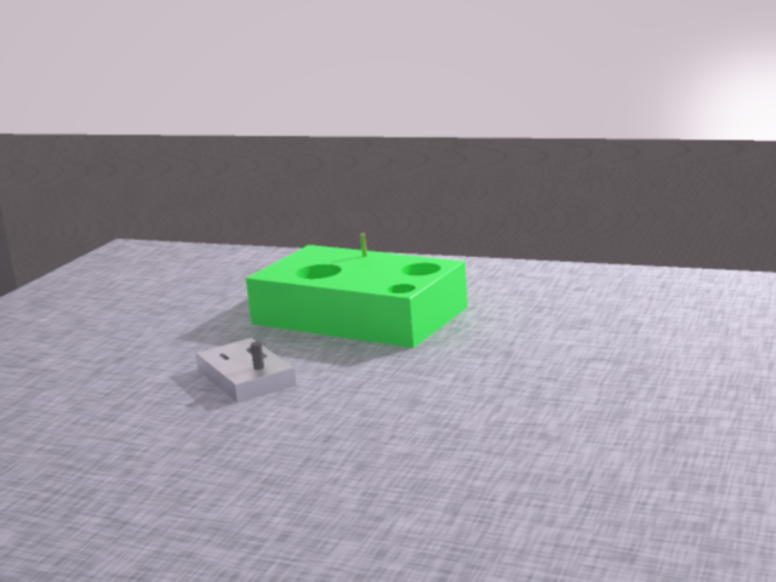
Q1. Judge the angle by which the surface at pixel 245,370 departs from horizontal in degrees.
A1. 1

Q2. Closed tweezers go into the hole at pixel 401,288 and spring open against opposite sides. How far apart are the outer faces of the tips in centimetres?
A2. 2.2

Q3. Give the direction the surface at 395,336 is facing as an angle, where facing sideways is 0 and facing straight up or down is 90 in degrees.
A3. 0

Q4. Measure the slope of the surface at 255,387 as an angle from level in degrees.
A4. 89

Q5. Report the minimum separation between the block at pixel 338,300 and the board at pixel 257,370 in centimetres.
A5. 5.1

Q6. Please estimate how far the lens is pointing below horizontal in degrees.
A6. 19

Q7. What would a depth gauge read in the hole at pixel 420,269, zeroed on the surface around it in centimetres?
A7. 0.9

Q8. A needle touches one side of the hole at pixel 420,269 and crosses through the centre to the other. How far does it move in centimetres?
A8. 3.2

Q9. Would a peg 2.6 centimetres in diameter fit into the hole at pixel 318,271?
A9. yep

